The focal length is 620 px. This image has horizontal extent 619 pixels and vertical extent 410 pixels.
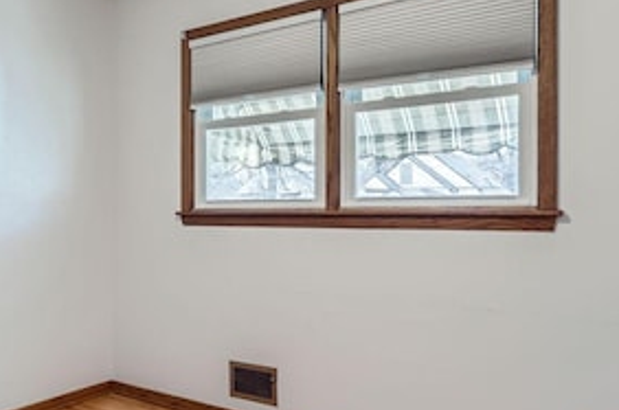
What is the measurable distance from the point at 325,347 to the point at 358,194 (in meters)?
0.76

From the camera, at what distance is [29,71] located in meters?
3.26

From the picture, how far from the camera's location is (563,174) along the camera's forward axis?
2557mm

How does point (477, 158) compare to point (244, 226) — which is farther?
point (244, 226)

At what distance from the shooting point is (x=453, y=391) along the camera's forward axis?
107 inches

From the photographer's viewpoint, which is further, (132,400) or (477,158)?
(132,400)

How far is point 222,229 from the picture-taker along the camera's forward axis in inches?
132

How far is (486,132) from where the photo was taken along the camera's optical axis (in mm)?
2759

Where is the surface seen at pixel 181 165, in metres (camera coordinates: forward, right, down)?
(3.51, -0.76, -0.23)

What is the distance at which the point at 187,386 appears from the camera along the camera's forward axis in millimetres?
3432

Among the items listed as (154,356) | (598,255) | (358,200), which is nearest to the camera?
(598,255)

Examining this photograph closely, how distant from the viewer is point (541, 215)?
2554 mm

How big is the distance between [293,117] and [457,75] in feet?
2.84

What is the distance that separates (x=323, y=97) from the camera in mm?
3096

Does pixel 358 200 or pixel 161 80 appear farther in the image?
pixel 161 80

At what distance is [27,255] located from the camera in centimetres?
321

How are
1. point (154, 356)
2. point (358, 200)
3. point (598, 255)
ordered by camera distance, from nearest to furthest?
point (598, 255) → point (358, 200) → point (154, 356)

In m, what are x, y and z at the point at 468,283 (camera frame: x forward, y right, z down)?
(2.71, 0.64, 0.34)

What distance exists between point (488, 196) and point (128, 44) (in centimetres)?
233

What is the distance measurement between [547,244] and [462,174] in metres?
0.45

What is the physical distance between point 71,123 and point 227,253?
4.03 ft

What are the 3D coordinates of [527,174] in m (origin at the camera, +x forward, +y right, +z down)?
(2.66, 0.84, -0.12)

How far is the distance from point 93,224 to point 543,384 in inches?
100
